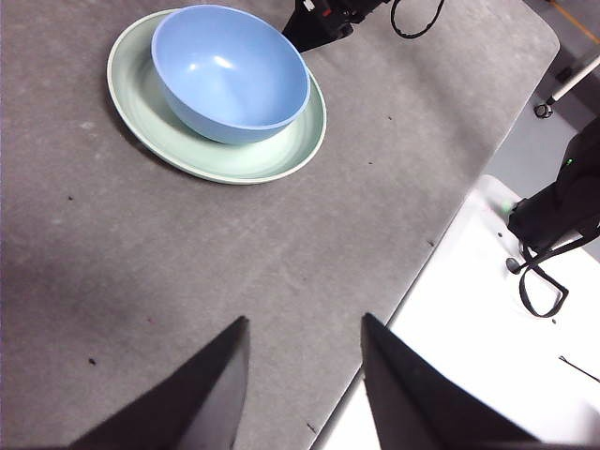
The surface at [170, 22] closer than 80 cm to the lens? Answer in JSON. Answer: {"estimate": true}
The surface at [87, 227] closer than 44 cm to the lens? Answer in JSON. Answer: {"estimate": true}
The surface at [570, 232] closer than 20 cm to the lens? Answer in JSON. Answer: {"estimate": false}
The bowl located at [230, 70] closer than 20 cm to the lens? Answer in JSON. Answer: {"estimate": false}
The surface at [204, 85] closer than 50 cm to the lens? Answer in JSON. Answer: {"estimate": true}
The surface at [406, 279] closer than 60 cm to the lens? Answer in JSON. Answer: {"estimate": true}
